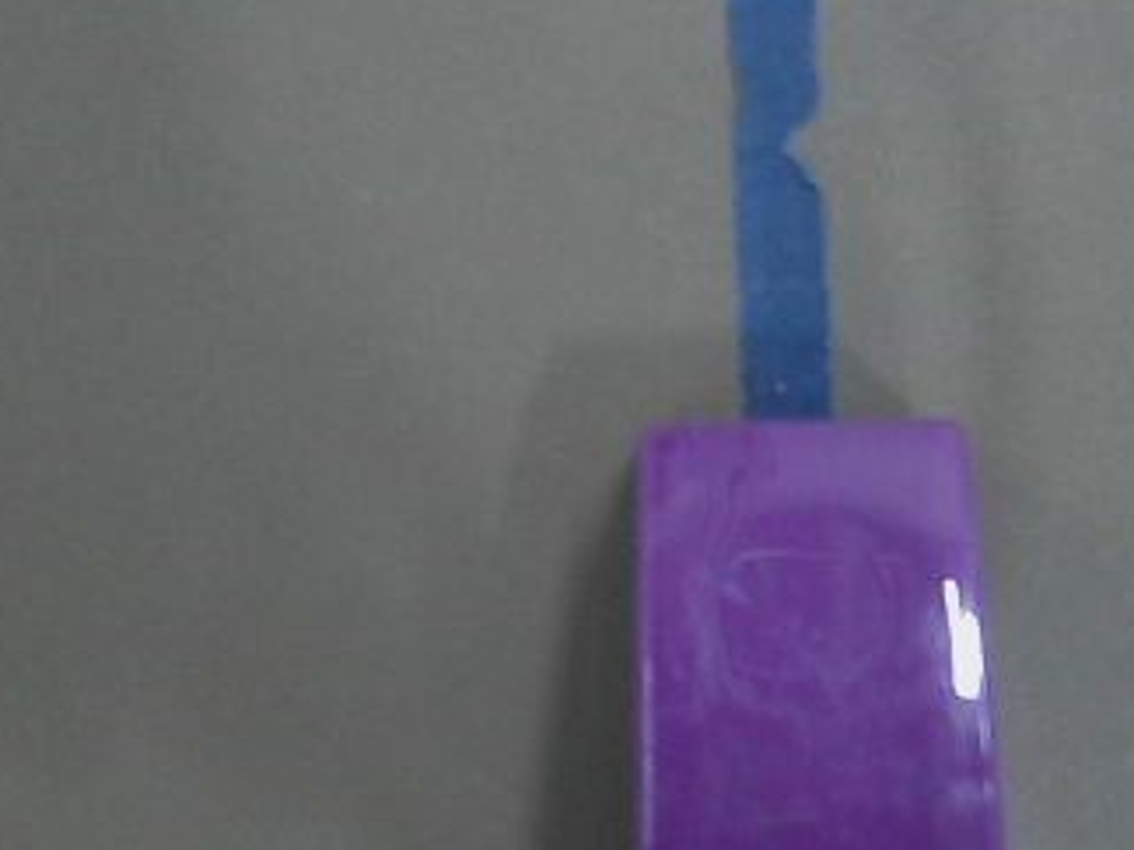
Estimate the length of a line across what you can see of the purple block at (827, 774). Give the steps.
Actual size: about 3.1 cm
Edges: (642, 774), (995, 774)
Apparent size = 995 - 642 = 353 px
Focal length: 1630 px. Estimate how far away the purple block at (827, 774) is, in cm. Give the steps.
Distance = focal length * actual size / apparent size = 1630 * 3.1 / 353 = 14.3 cm
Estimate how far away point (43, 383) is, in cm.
17.3
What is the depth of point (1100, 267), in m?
0.18
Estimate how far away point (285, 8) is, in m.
0.18
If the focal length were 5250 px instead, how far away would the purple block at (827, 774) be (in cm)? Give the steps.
Distance = focal length * actual size / apparent size = 5250 * 3.1 / 353 = 46.1 cm
